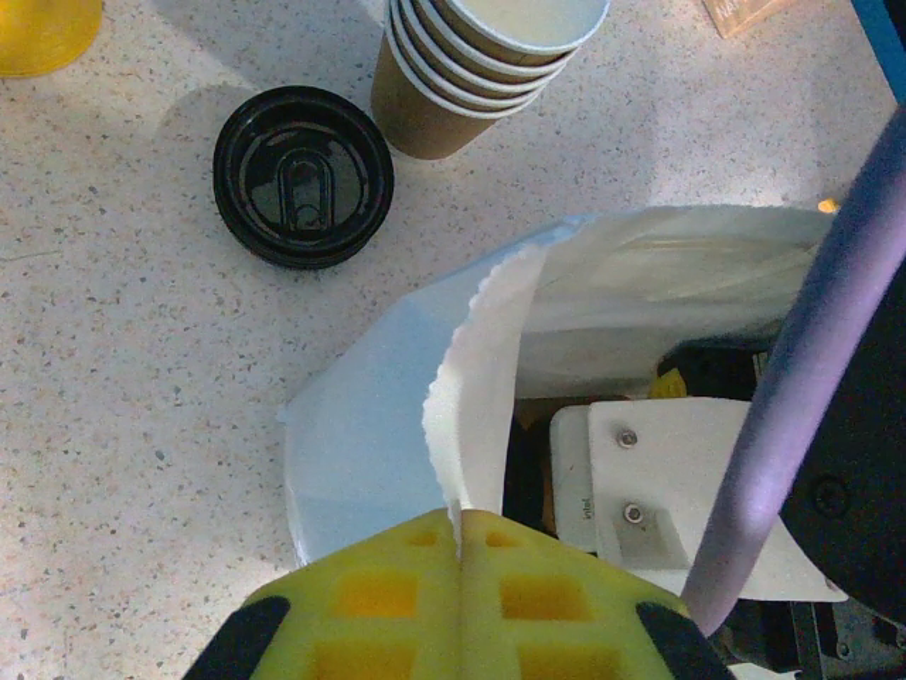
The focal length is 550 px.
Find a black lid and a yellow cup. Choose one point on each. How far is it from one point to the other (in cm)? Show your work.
Black lid: at (303, 166), depth ≈ 29.6 cm
Yellow cup: at (46, 34), depth ≈ 26.2 cm
Gap across the image ≈ 12.6 cm
Depth gap = 29.6 - 26.2 = 3.4 cm
Straight-line distance = sqrt(gap across the image^2 + depth gap^2) = sqrt(12.6^2 + 3.4^2) = 13.1 cm
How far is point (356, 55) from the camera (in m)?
0.344
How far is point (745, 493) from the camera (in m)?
0.075
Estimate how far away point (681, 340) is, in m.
0.202
